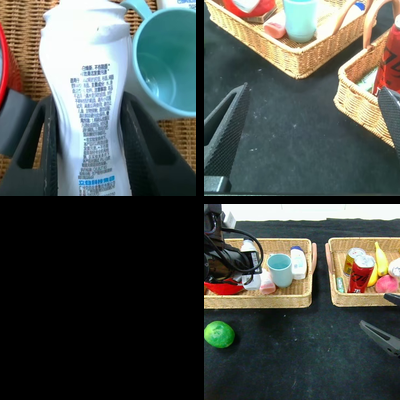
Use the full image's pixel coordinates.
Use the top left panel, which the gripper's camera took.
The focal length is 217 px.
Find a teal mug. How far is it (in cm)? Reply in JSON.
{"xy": [186, 61], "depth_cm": 19.7}
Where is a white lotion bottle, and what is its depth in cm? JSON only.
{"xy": [89, 115], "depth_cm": 10.3}
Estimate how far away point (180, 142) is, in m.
0.241
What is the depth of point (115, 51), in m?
0.101
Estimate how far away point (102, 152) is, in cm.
10.6
